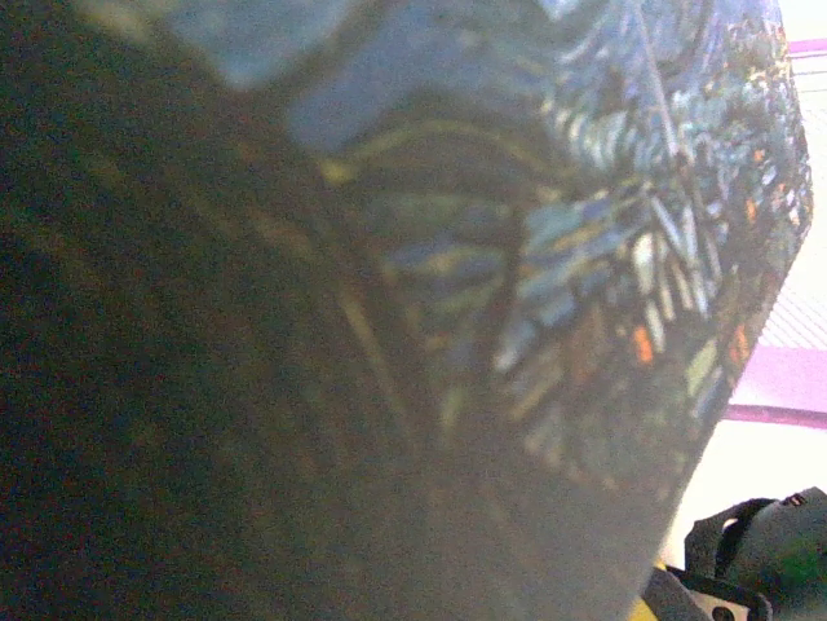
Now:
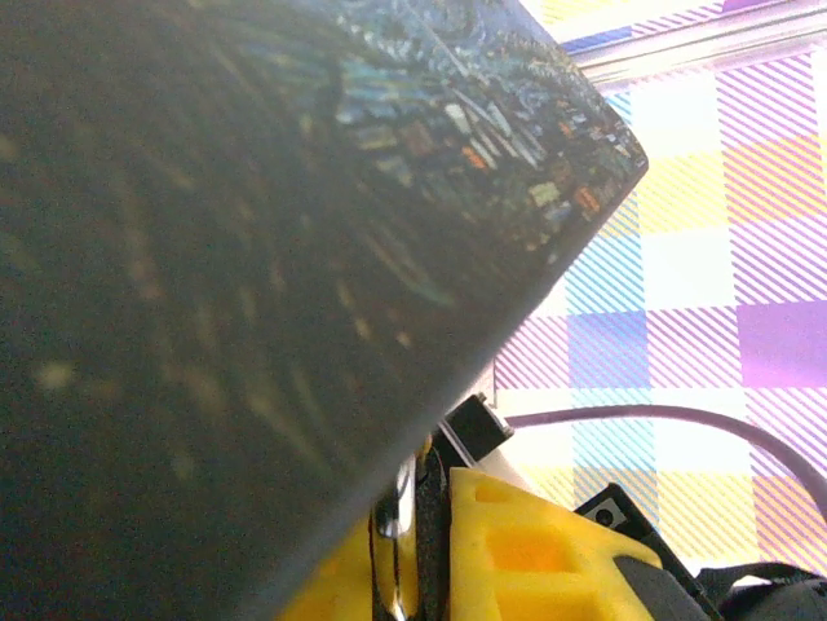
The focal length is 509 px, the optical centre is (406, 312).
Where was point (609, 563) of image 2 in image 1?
moved
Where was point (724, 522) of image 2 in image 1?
hidden
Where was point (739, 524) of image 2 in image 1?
hidden
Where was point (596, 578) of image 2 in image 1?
moved
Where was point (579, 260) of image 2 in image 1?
hidden
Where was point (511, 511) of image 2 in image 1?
moved
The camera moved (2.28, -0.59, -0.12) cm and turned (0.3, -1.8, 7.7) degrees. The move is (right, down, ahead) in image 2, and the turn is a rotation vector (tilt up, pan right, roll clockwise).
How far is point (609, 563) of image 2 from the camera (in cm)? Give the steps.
In image 1: it moved, so can't triangulate
Depth: about 6.1 cm
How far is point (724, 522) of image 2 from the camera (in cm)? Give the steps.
In image 1: hidden, so can't triangulate
Depth: about 52.5 cm
